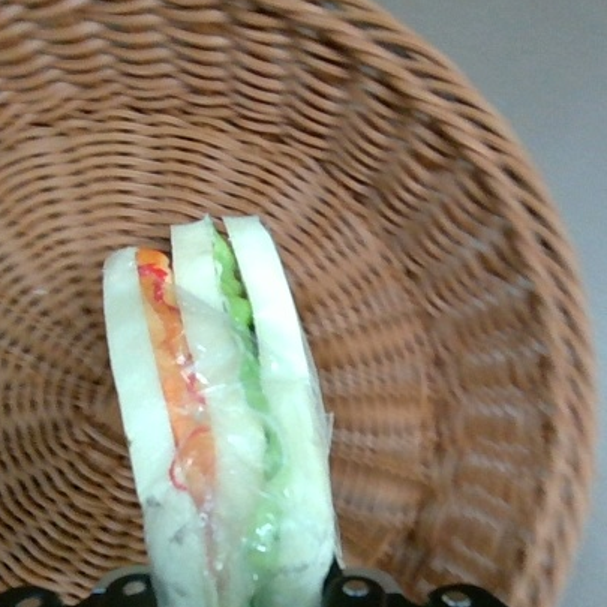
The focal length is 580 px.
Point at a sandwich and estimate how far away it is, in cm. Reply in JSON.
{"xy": [213, 372], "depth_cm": 14.4}
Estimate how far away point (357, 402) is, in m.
0.218
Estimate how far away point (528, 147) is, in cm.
23.5
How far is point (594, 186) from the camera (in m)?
0.237
